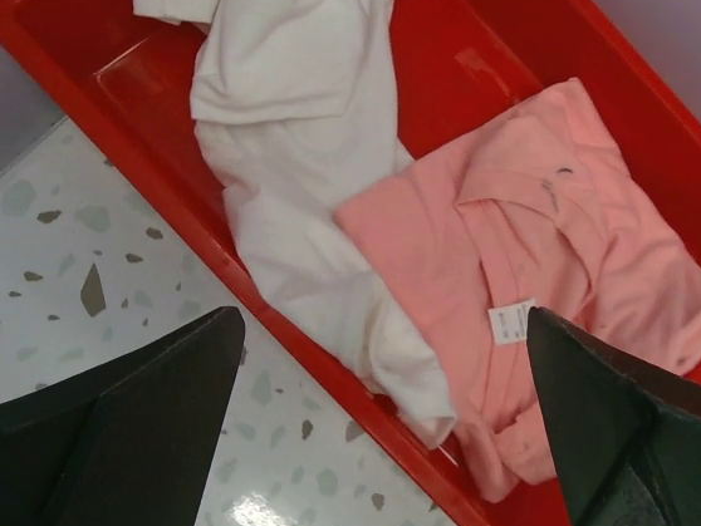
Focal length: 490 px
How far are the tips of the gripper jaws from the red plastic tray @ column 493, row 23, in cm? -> 30.4 centimeters.
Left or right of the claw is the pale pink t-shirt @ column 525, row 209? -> Right.
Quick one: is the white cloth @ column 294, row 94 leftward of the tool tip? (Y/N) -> Y.
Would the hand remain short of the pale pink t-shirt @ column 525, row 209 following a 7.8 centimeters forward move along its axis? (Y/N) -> Y.
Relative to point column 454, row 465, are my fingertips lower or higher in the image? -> Higher.
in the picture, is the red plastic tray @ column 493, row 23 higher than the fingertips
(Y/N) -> Y.
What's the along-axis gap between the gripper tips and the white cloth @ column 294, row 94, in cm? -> 19.1 centimeters.
